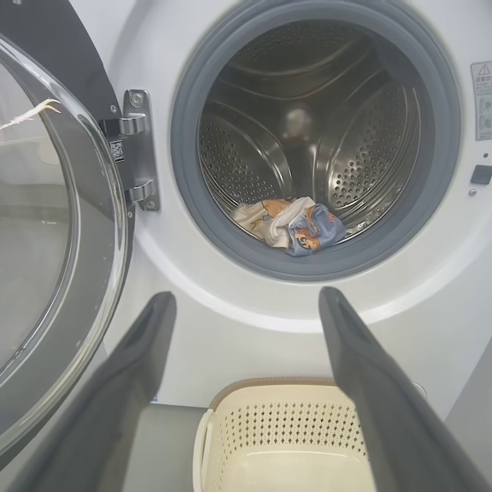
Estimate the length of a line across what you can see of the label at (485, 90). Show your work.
Real size ≈ 7.9 cm
Endpoints: (483, 62), (489, 138)
Apparent size = √((489 − 483)² + (138 − 62)²) = 76 px
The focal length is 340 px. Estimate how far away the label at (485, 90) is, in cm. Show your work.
Depth = focal length × real size / apparent size = 340 × 7.9 / 76 = 35.3 cm
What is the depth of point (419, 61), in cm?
34.3
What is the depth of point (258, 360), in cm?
55.6
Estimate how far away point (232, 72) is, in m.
0.397
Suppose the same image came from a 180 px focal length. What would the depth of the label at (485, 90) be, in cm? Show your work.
Depth = focal length × real size / apparent size = 180 × 7.9 / 76 = 18.7 cm
